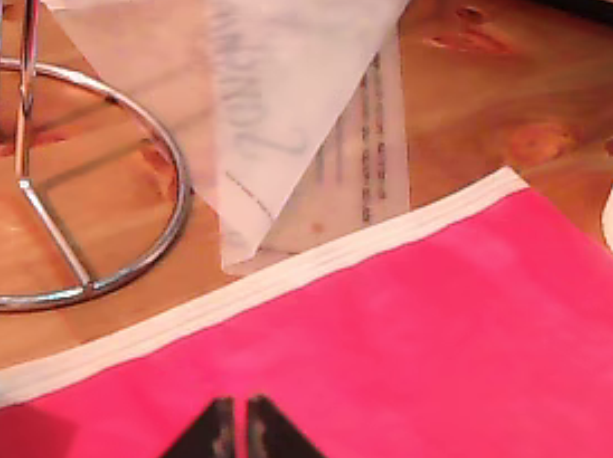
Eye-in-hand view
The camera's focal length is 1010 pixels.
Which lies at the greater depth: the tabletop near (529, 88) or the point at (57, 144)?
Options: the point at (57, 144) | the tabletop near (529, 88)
the tabletop near (529, 88)
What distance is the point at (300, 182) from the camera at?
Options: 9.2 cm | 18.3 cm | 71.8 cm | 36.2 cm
36.2 cm
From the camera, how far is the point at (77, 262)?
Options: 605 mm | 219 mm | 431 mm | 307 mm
307 mm
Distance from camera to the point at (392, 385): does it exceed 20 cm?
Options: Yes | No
Yes
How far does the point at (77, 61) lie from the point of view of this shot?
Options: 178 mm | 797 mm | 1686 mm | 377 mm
377 mm
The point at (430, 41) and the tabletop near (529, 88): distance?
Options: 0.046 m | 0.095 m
0.046 m
